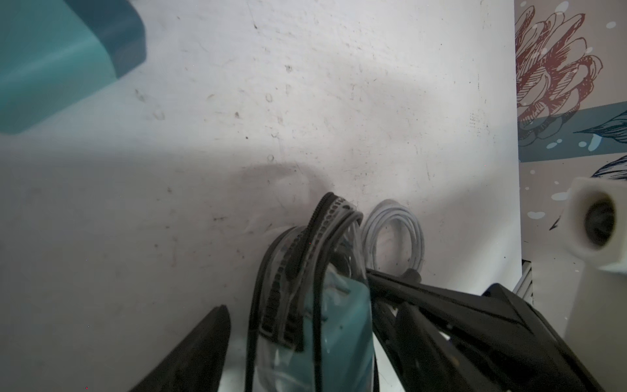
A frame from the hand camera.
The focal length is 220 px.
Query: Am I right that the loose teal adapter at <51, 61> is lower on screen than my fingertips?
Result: No.
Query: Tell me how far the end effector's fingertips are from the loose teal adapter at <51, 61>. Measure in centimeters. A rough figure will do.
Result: The loose teal adapter at <51, 61> is 11 cm away.
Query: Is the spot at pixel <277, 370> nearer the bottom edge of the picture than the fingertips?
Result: Yes.
